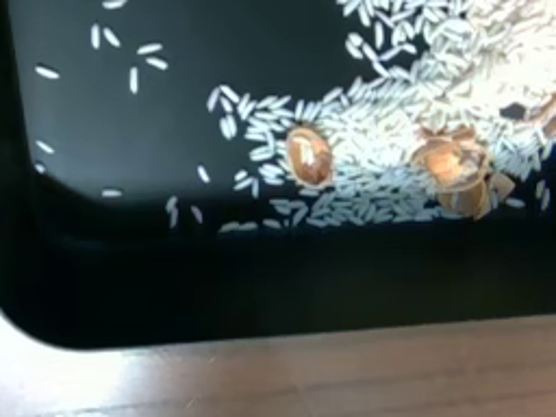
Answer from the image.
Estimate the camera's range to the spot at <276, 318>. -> 20.0cm
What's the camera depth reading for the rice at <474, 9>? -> 20.5cm
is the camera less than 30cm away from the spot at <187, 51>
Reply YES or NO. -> YES
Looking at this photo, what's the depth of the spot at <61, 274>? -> 20.4cm
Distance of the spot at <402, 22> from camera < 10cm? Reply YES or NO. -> NO
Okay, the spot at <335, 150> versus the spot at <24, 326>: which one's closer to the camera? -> the spot at <24, 326>
